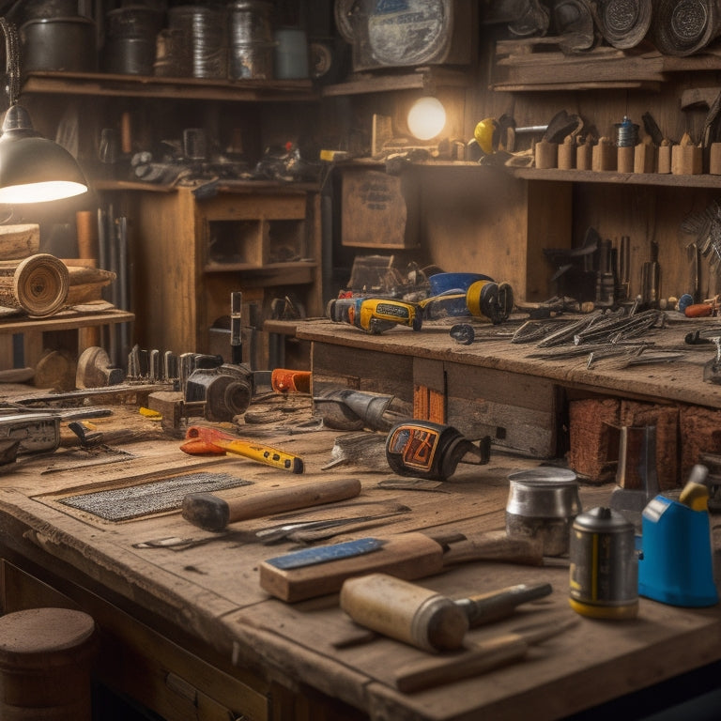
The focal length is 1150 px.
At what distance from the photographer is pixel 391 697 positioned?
58.9 inches

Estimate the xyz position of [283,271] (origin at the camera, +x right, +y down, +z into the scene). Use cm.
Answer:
(-36, -42, 543)

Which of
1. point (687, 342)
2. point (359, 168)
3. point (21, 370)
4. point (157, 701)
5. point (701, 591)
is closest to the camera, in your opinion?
point (701, 591)

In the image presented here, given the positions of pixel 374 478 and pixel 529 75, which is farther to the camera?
pixel 529 75

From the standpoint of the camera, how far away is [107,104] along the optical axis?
541 centimetres

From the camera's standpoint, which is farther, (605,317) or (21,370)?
(21,370)

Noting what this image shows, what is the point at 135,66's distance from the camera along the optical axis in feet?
16.7

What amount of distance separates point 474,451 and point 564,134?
2.10 metres

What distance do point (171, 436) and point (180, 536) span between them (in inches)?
36.7

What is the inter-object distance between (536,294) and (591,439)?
6.54ft

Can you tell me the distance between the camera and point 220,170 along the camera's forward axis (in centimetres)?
519

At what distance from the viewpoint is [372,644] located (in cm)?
168

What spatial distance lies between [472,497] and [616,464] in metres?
0.38

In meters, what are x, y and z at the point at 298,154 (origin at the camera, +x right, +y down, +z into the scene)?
(-0.28, -0.94, 5.25)

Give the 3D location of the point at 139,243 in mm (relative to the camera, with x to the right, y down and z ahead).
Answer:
(-1035, -547, 5402)

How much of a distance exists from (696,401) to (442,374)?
79cm

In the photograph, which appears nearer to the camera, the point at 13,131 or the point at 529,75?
the point at 13,131

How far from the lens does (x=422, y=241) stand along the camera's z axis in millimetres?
5125

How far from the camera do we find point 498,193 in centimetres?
470

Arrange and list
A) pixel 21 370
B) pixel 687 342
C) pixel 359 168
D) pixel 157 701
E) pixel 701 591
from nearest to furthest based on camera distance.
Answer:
pixel 701 591 < pixel 157 701 < pixel 687 342 < pixel 21 370 < pixel 359 168

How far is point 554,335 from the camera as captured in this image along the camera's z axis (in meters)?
3.10

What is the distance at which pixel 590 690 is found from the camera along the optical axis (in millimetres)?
1593

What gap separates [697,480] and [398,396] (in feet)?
4.56
